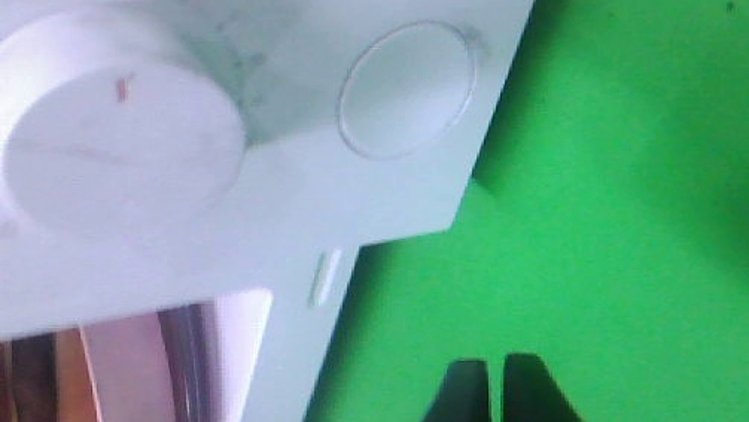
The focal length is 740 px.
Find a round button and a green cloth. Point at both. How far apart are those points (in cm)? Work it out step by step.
Round button: at (408, 88), depth ~ 15.7 cm
Green cloth: at (706, 219), depth ~ 16.9 cm
Gap across the image ~ 7.2 cm
Depth gap = 16.9 - 15.7 = 1.2 cm
Total distance = sqrt(gap across the image**2 + depth gap**2) = sqrt(7.2**2 + 1.2**2) = 7.3 cm
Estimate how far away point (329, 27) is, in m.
0.136
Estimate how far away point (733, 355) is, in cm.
16.7
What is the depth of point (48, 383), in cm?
36.7
